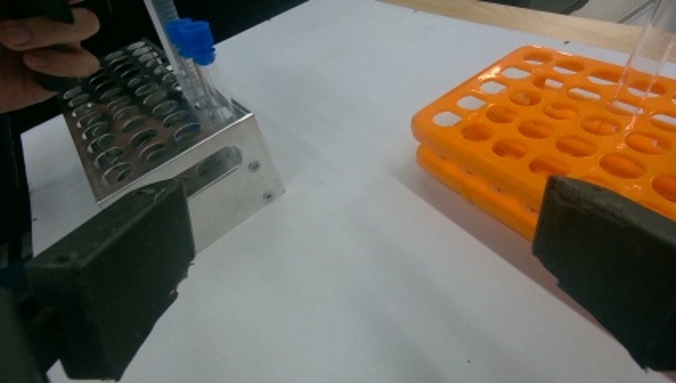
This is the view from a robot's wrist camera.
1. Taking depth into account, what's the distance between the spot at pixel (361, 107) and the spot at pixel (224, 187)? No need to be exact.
about 6 in
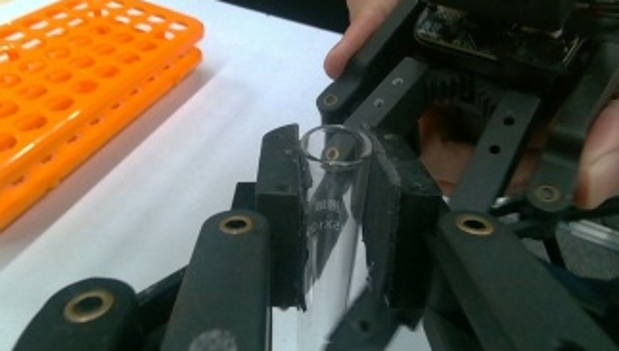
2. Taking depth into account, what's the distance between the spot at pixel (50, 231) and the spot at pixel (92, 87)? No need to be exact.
about 4 in
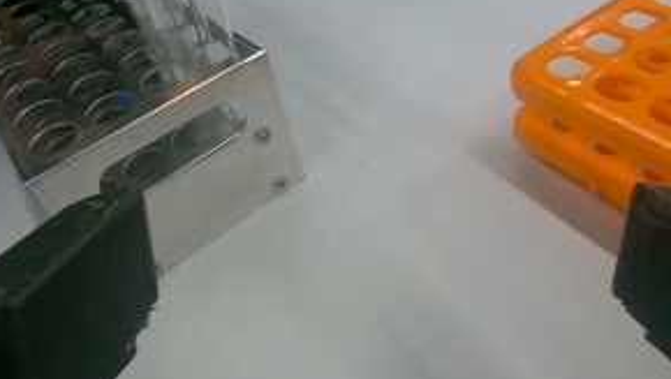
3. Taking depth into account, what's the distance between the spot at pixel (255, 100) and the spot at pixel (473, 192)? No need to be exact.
about 4 in
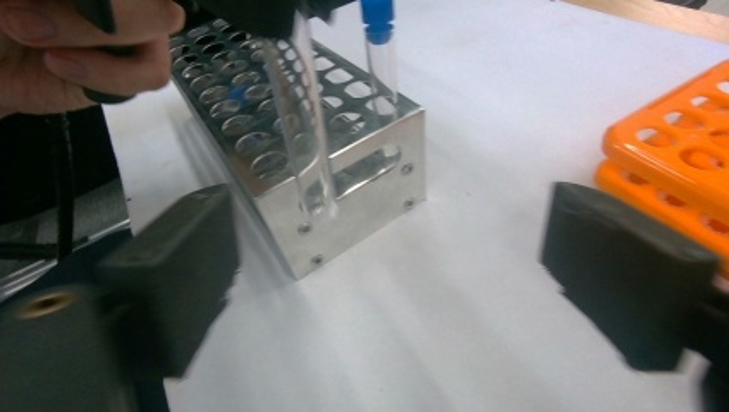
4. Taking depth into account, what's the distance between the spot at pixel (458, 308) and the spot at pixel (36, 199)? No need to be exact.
about 57 in
